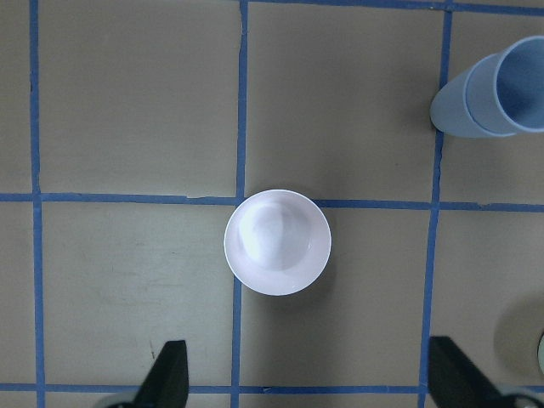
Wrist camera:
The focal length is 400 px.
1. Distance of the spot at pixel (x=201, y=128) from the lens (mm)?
The camera is 476 millimeters from the spot at pixel (x=201, y=128).
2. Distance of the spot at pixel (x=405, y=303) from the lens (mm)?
The camera is 514 millimeters from the spot at pixel (x=405, y=303).
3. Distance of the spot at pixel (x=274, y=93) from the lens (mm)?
The camera is 474 millimeters from the spot at pixel (x=274, y=93).
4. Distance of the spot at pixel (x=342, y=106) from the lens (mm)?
The camera is 479 millimeters from the spot at pixel (x=342, y=106).
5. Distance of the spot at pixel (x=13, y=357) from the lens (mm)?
The camera is 503 millimeters from the spot at pixel (x=13, y=357).
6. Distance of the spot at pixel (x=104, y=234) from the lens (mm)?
The camera is 487 millimeters from the spot at pixel (x=104, y=234).
